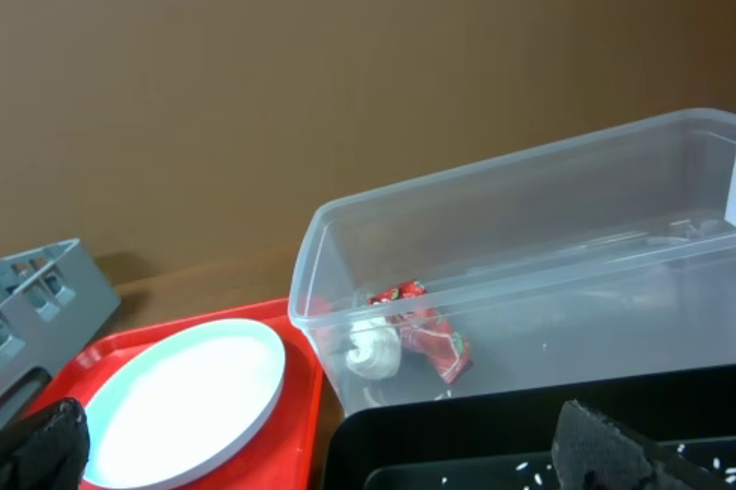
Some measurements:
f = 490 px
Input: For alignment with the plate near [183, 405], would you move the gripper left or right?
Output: left
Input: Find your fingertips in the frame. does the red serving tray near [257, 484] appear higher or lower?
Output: lower
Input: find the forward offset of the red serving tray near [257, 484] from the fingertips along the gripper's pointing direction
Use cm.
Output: 15.0 centimetres
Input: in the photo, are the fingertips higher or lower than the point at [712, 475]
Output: higher
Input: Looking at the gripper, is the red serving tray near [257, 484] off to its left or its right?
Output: left
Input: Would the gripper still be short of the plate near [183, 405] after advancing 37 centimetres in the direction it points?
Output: no
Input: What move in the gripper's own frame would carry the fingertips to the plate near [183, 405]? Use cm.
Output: left by 11.8 centimetres; down by 22.5 centimetres; forward by 24.6 centimetres
